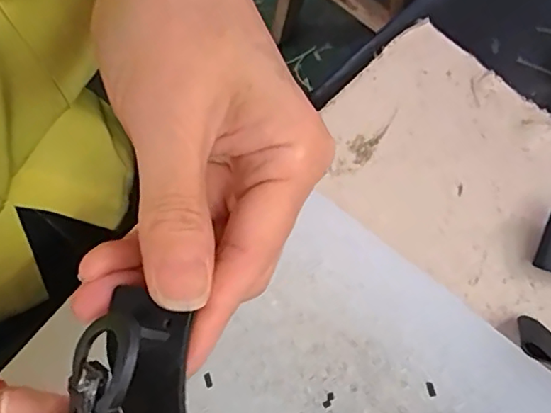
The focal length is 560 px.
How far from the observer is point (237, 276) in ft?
0.511

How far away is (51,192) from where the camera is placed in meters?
0.315

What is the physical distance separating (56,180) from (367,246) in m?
0.186

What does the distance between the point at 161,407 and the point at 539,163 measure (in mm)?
201

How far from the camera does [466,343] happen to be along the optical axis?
0.213 metres

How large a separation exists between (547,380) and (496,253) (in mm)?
59

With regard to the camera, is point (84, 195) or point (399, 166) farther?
point (84, 195)

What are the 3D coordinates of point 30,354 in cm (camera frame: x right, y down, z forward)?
(-9.8, 6.0, 21.8)

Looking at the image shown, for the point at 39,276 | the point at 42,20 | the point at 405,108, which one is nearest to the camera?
the point at 42,20

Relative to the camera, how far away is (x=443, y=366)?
21.1cm

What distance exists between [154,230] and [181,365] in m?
0.037

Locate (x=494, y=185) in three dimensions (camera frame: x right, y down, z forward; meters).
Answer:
(0.099, -0.009, 0.256)

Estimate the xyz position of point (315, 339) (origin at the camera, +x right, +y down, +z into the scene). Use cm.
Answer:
(1.6, 5.3, 21.7)

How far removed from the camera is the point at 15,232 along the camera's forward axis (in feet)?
1.017

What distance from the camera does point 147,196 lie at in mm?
153

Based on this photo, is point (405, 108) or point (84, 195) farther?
point (84, 195)

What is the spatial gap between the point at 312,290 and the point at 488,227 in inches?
3.49

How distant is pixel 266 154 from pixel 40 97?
15.2 cm

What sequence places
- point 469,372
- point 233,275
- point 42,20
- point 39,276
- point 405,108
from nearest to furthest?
1. point 233,275
2. point 469,372
3. point 42,20
4. point 405,108
5. point 39,276

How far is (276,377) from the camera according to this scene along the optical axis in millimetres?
214

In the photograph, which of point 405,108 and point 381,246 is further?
point 405,108

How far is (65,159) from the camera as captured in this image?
31.8 centimetres

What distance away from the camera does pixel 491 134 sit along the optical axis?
0.264 m
